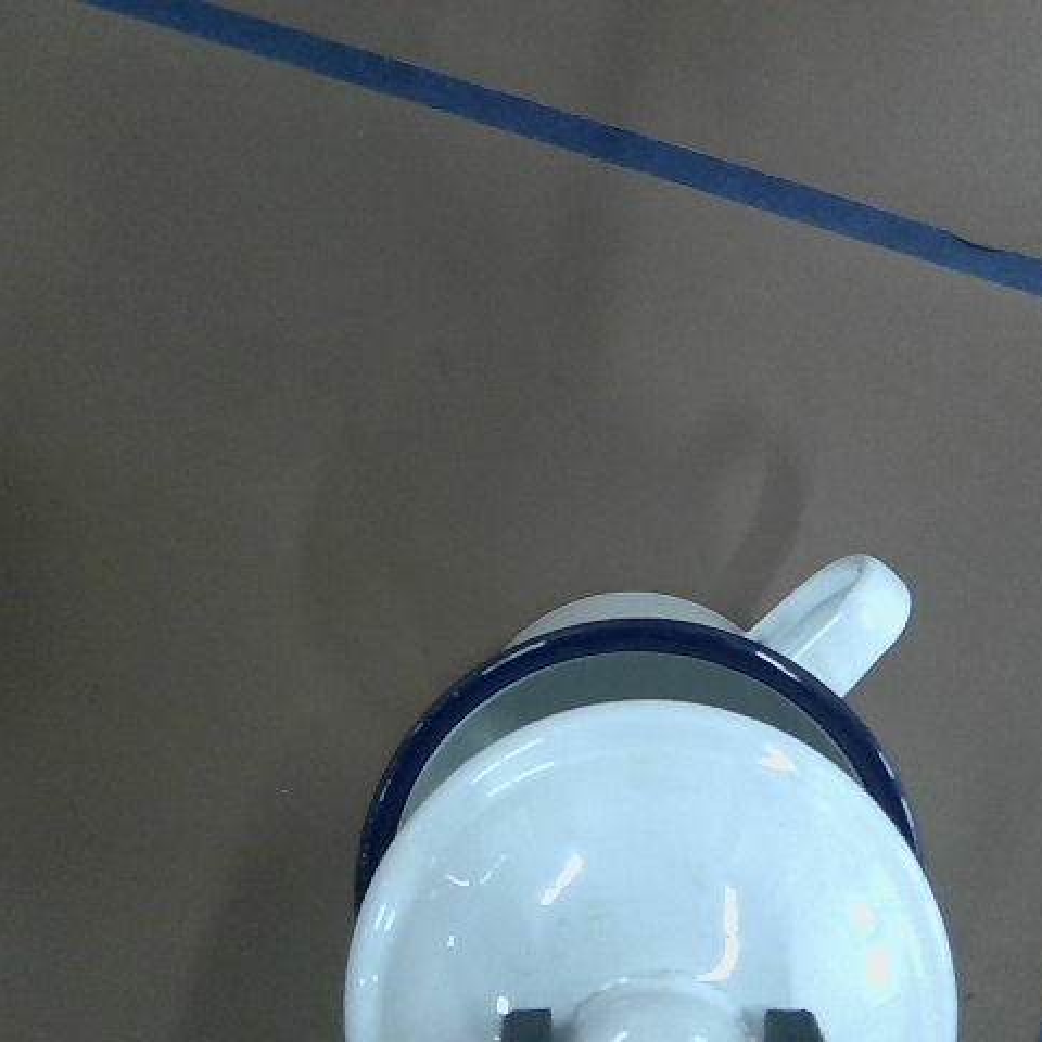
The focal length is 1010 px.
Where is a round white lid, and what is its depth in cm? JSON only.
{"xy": [628, 841], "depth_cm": 14.4}
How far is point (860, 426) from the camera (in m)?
0.282
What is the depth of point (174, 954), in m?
0.293
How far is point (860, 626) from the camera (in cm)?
21.8
